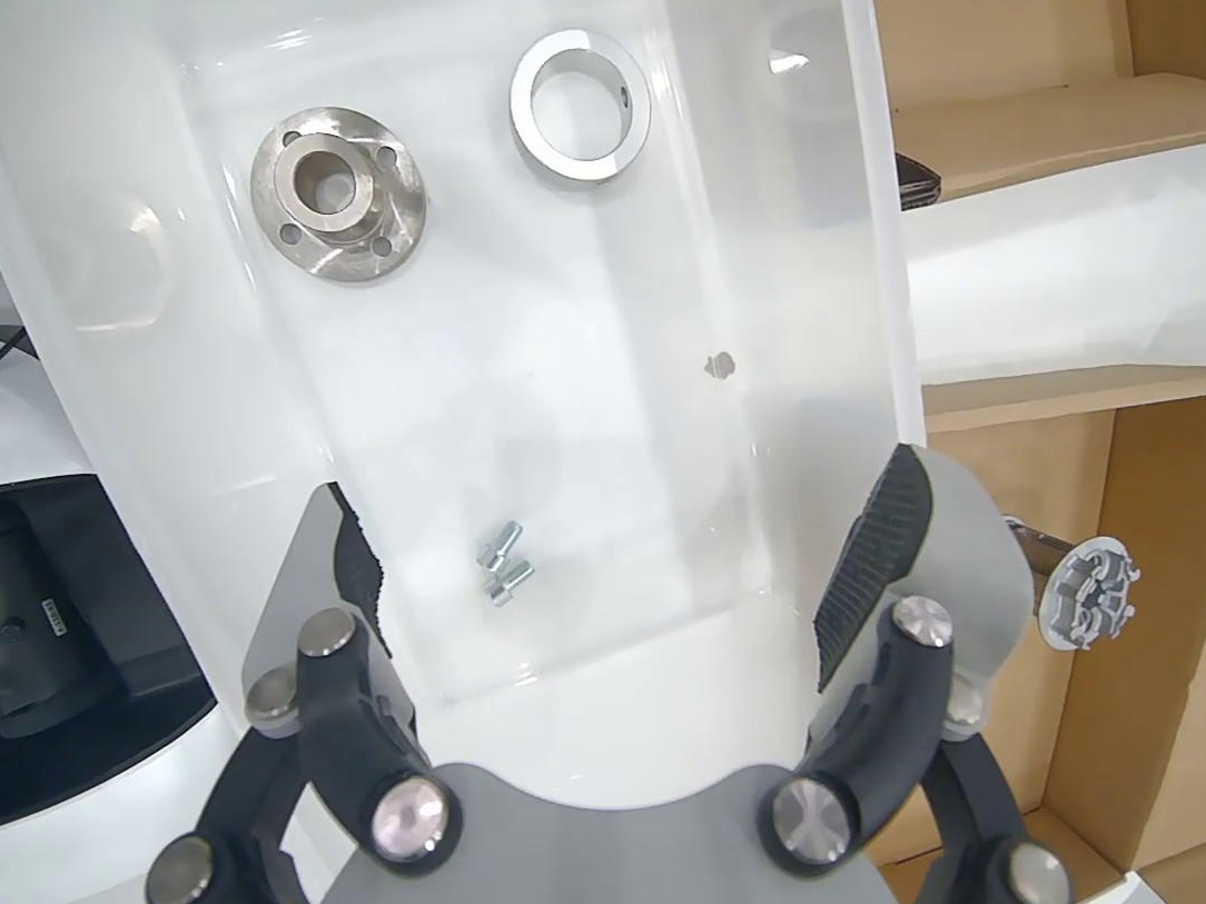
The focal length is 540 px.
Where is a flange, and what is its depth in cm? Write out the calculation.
Location: (377, 234)
Opposite edges: (280, 253), (396, 137)
Span in pixels = √((396 − 280)² + (253 − 137)²) = 164 px
Physical span ≈ 5.9 cm
Distance from the camera = focal length × physical span ÷ span in pixels = 540 × 5.9 ÷ 164 = 19.4 cm
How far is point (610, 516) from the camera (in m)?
0.245
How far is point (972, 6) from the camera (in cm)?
22.7
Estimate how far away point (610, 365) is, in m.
0.231
